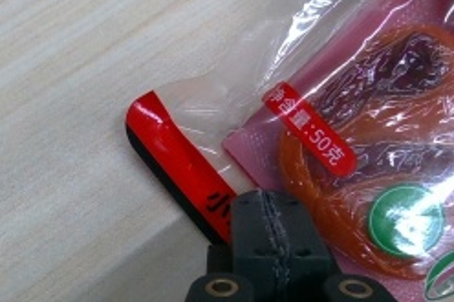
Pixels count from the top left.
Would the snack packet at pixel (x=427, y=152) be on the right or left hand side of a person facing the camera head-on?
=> Left
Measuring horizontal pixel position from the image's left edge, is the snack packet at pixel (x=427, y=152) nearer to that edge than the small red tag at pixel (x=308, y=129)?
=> No
